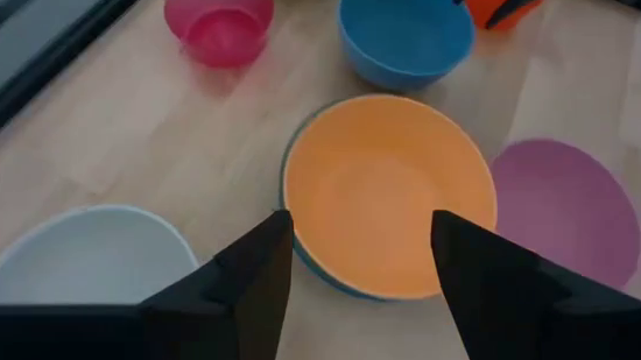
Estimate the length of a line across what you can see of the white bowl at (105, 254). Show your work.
True span ≈ 12.9 cm
Opposite edges: (1, 254), (192, 254)
Apparent span = 192 - 1 = 191 px
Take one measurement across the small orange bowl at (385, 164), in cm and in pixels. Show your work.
True span ≈ 17.2 cm
Opposite edges: (317, 272), (448, 118)
Apparent span = √((448 - 317)² + (272 - 118)²) = 202 px
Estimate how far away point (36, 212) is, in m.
0.342
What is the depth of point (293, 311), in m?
0.335
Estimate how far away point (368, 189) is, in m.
0.361
